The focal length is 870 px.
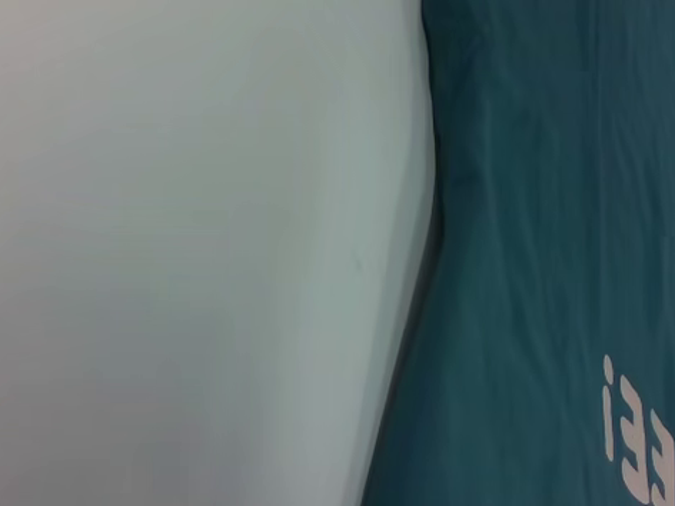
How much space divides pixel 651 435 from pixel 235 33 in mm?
309

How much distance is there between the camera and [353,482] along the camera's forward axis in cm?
21.8

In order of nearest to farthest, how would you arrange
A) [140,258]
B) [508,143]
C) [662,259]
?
[140,258] → [508,143] → [662,259]

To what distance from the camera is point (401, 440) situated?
235 mm

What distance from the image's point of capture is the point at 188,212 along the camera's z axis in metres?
0.19

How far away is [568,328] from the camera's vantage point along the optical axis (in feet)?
1.19

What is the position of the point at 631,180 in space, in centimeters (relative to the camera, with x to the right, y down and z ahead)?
(16.4, -4.0, 50.3)

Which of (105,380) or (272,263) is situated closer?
(105,380)

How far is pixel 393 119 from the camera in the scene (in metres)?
0.28

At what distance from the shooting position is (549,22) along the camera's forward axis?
0.44 m

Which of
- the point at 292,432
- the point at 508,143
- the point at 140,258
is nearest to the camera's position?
the point at 140,258

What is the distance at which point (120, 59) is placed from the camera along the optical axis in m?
0.18

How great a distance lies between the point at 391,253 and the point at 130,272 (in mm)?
108

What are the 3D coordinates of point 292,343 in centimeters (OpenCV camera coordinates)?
(-1.1, 2.2, 20.9)

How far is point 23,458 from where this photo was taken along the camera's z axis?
13.9cm

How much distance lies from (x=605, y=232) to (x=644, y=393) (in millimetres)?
80

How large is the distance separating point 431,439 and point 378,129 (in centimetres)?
9.6

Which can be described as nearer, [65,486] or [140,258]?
[65,486]

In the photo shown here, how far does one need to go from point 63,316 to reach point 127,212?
0.092 ft

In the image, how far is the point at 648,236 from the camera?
50.5 centimetres

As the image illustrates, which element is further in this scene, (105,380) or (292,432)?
(292,432)

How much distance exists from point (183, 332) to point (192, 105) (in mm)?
53

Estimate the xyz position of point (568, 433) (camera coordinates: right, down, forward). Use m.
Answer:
(0.086, 0.068, 0.334)
